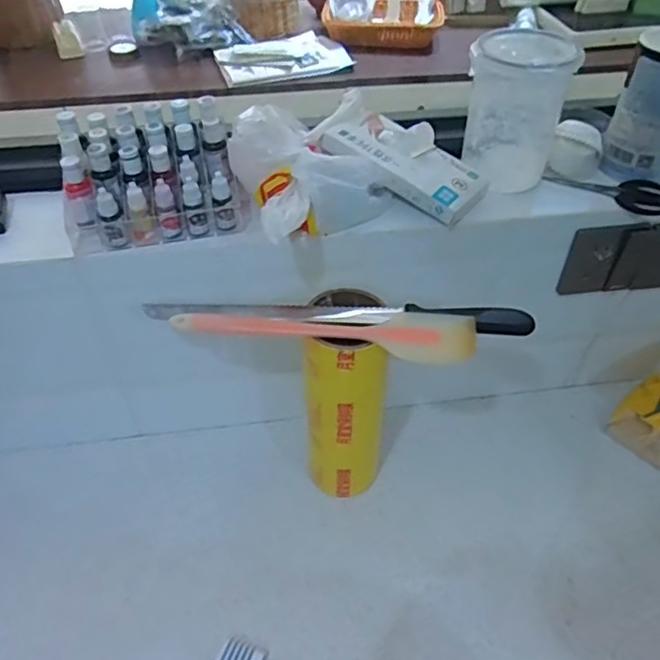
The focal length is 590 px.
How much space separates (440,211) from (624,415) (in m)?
0.383

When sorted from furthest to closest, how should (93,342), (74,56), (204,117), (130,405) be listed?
1. (74,56)
2. (130,405)
3. (93,342)
4. (204,117)

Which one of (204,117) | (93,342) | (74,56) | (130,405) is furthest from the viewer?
(74,56)

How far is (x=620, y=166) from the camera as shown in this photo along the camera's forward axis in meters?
0.656

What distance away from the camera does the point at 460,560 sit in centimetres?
67.4

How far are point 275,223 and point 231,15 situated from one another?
1064mm

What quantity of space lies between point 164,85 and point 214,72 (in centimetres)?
14.6

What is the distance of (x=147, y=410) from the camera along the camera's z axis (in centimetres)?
74.4

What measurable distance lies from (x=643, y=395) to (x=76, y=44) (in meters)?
1.318

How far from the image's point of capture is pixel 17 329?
0.639 metres

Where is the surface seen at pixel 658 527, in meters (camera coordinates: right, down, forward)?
(0.385, 0.231, 0.693)

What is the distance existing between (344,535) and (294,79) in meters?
0.980

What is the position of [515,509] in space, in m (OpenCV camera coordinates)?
(0.226, 0.218, 0.720)

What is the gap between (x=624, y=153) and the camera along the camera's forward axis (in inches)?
25.48

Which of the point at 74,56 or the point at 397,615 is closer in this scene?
the point at 397,615

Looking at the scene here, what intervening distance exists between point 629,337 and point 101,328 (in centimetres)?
65.6

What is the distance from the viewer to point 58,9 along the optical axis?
1.347m

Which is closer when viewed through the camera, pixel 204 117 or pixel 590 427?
pixel 204 117

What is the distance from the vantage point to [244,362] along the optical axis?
71.0 centimetres

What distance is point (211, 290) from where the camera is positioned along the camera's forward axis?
2.054ft

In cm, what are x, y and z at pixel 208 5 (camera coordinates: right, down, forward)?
(-27.0, -72.2, 132.2)

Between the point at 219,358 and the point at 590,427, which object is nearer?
the point at 219,358

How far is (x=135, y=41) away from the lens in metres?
1.342
